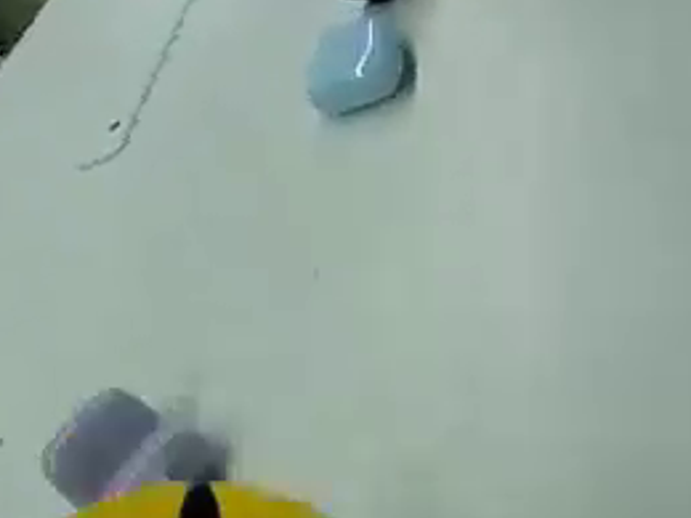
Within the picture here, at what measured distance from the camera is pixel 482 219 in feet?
0.635

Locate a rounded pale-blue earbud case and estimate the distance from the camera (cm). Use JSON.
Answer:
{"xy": [360, 65], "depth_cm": 23.7}

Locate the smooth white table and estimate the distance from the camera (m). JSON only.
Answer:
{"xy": [609, 237], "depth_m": 0.165}

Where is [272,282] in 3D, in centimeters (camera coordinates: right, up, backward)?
(-3.0, -1.0, -23.0)

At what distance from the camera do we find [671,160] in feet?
0.535

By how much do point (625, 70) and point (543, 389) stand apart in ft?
0.399

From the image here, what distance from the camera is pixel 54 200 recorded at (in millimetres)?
389

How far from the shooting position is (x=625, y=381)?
0.465 ft

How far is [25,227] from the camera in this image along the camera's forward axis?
39.7 centimetres

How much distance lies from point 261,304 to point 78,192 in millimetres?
226

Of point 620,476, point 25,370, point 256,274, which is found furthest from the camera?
point 25,370

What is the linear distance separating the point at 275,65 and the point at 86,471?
0.247m

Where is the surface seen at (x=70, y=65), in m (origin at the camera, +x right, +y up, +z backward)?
(-0.314, 0.229, -0.570)

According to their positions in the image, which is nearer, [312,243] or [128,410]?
[128,410]

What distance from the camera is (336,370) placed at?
0.633 ft

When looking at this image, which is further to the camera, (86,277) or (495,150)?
(86,277)

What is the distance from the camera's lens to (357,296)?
20.5 centimetres

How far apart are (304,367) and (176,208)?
0.138 meters

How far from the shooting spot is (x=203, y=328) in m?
0.236
